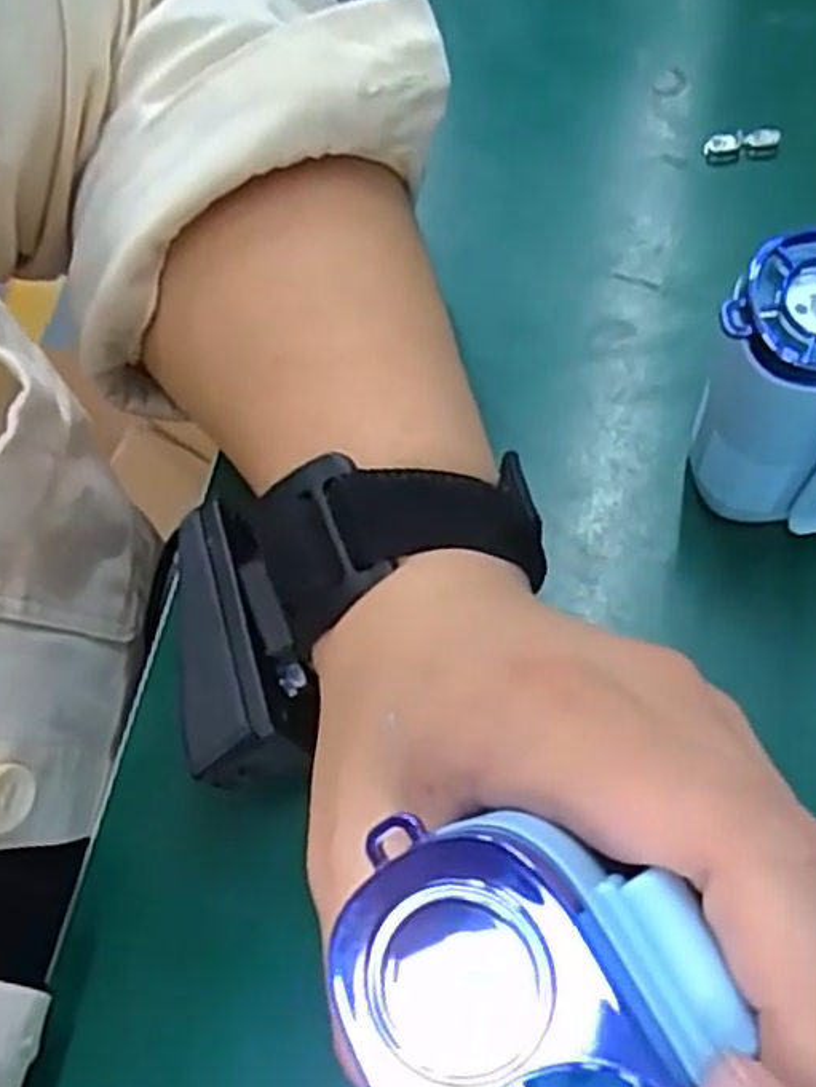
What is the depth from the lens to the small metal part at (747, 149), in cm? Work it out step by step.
Edge pixels: (701, 151), (781, 142)
Actual size across the view ≈ 2.7 cm
Size in the image = sqrt((781 - 701)^2 + (151 - 142)^2) = 81 px
Focal length ≈ 960 px
Depth = focal length * actual size / size in the image = 960 * 2.7 / 81 = 32.0 cm
